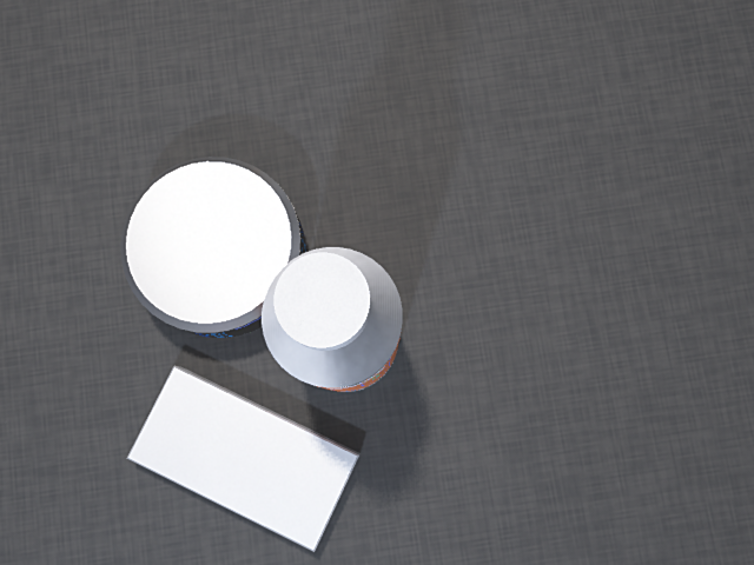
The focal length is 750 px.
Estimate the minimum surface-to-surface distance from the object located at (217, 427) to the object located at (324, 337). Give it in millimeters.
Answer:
21
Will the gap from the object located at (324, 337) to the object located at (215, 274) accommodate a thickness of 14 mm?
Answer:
No.
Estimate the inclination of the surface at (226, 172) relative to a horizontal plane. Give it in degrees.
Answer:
0
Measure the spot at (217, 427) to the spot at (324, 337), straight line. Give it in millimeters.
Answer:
147
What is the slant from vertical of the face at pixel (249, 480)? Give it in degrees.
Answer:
90
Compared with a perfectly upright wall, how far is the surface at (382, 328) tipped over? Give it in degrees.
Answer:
24
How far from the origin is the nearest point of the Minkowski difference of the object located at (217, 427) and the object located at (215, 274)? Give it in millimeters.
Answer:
17
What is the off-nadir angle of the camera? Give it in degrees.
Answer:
9
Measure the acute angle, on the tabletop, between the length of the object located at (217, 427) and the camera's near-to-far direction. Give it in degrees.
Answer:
60
